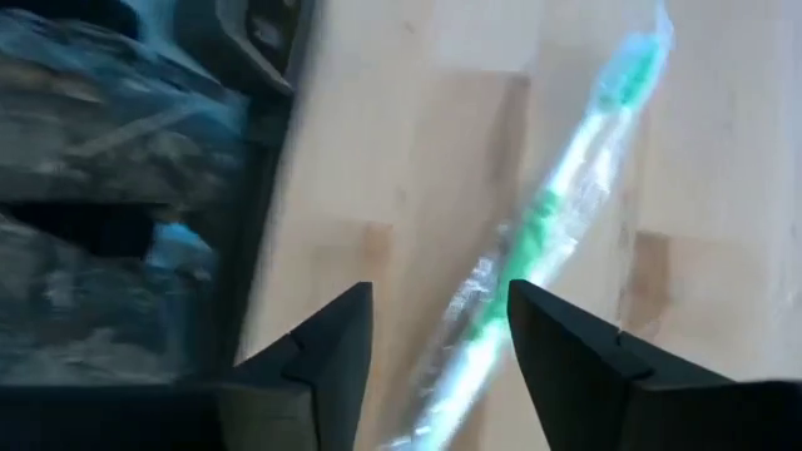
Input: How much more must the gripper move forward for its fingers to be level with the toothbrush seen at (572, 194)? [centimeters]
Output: roughly 4.9 centimeters
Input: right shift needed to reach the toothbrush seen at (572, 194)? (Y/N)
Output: Y
